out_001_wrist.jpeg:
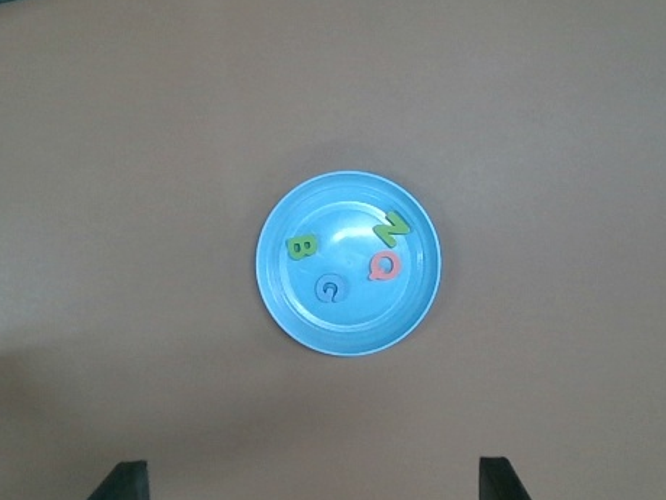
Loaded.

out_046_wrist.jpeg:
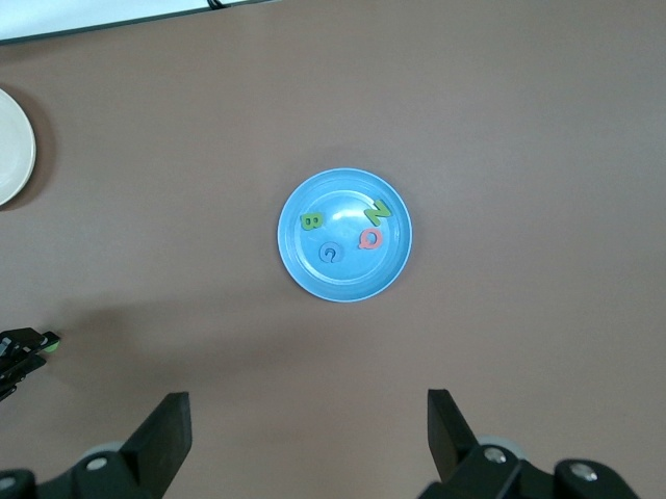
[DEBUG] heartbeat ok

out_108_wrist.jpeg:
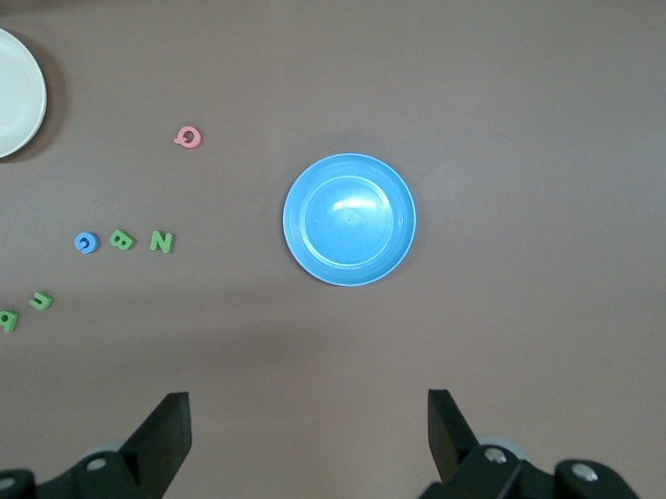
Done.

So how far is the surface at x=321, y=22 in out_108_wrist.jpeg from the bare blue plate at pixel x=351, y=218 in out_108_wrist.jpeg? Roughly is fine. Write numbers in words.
thirty centimetres
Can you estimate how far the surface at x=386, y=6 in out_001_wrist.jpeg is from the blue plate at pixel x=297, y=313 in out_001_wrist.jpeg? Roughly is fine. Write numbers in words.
thirty-five centimetres
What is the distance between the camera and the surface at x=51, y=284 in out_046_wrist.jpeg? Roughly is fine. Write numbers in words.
sixty-three centimetres
